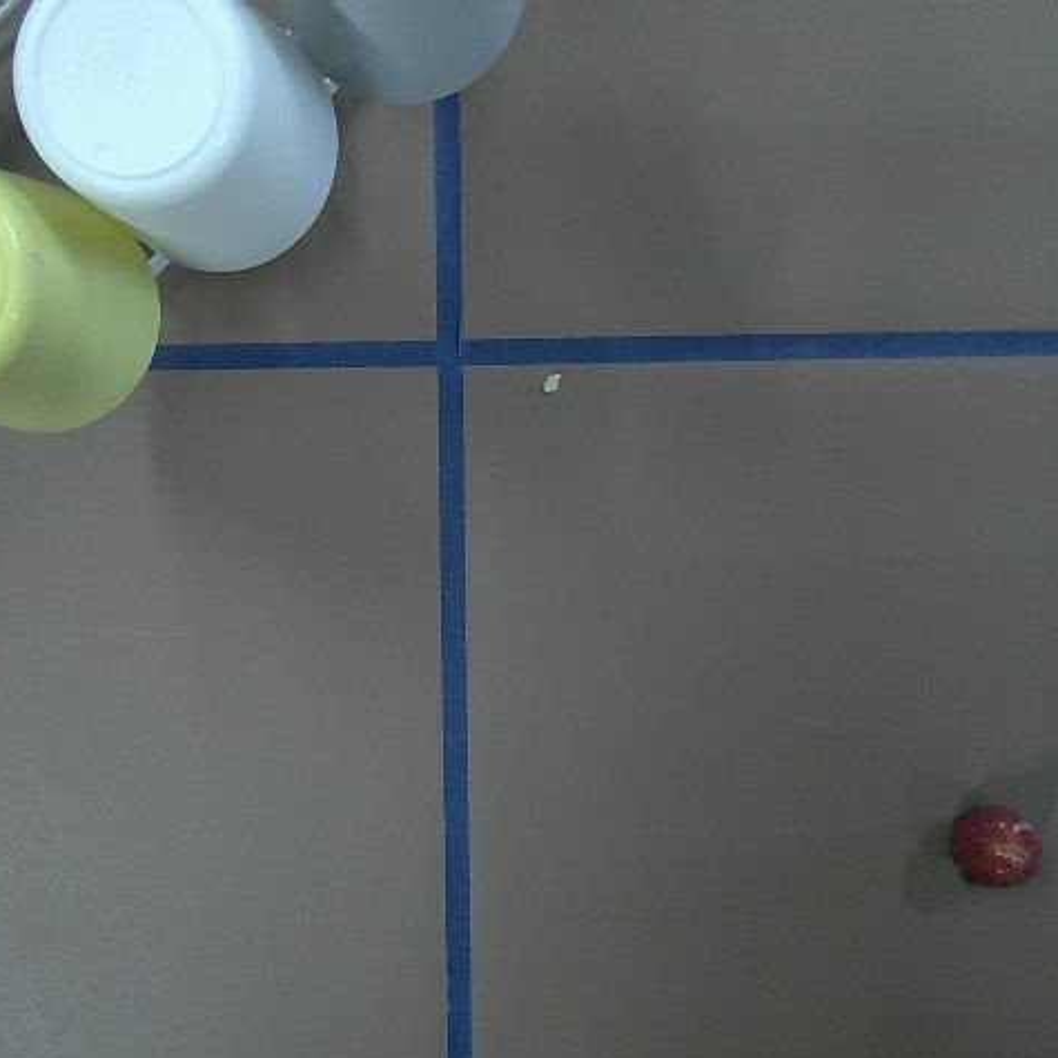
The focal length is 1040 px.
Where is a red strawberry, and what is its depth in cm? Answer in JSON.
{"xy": [994, 840], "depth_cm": 38.2}
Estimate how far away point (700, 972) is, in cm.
41.9
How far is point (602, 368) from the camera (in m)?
0.395
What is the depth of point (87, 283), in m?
0.272
